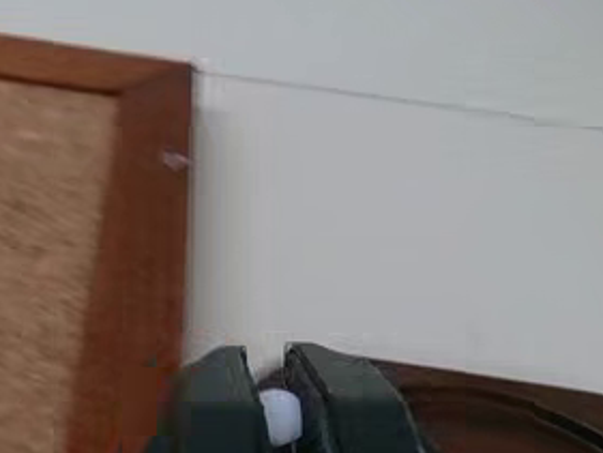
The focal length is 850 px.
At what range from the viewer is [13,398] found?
131mm

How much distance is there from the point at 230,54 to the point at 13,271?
0.113m

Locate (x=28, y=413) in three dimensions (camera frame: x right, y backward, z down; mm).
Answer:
(-43, -129, 30)

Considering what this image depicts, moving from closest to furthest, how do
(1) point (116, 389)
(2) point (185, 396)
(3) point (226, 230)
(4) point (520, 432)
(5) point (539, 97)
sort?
(2) point (185, 396) → (1) point (116, 389) → (4) point (520, 432) → (3) point (226, 230) → (5) point (539, 97)

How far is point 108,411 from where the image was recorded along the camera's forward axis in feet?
0.434

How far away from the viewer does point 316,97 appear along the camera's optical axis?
0.240 meters

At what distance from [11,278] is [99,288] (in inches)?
0.64

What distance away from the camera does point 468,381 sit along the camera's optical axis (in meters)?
0.164

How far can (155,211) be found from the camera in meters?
0.172

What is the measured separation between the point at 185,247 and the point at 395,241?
5.7 centimetres

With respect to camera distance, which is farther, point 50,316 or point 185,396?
point 50,316

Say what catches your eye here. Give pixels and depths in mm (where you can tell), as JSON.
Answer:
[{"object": "dark brown tray", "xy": [535, 447], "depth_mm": 157}, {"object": "white pushpin", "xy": [280, 421]}]

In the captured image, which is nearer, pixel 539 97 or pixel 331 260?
pixel 331 260

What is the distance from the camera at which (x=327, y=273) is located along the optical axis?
185 millimetres

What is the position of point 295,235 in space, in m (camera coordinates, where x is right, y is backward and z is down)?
(-0.002, -0.191, 0.002)

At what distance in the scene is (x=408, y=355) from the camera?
17.4cm

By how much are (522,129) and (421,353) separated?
0.106 m

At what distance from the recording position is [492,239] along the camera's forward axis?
0.213m
